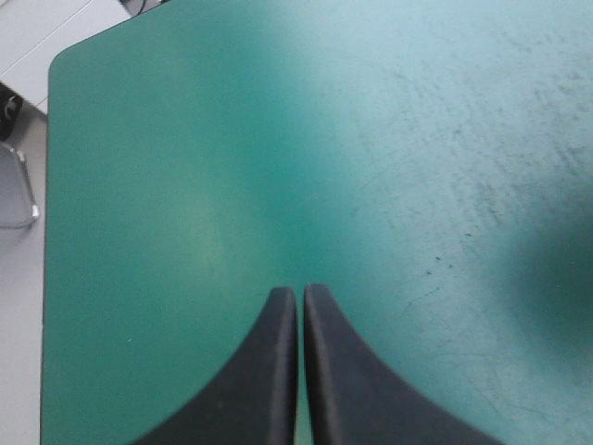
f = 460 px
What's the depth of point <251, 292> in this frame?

0.381 metres

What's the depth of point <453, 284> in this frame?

0.339 metres

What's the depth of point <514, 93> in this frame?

0.388 metres

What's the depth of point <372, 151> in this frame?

0.404 metres

